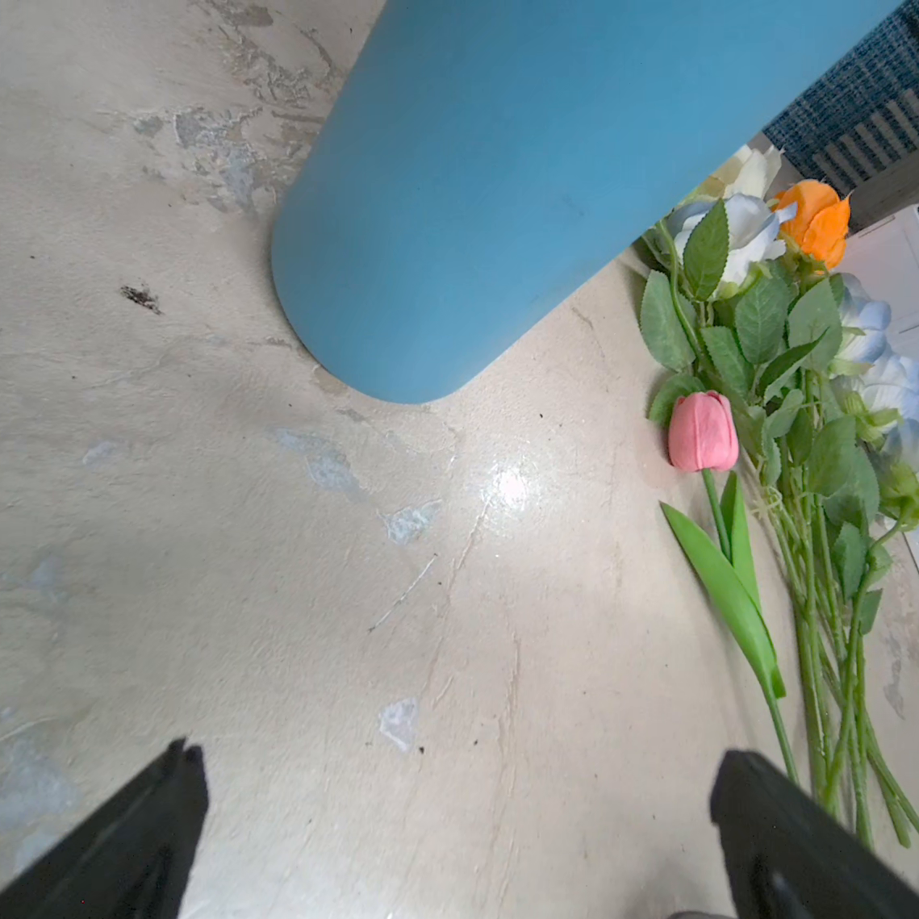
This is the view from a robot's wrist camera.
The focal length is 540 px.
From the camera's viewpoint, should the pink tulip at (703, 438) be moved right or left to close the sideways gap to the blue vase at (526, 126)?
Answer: left
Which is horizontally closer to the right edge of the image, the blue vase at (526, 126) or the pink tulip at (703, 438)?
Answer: the pink tulip
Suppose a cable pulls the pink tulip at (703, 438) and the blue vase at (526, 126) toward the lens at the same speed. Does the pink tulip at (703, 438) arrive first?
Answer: no
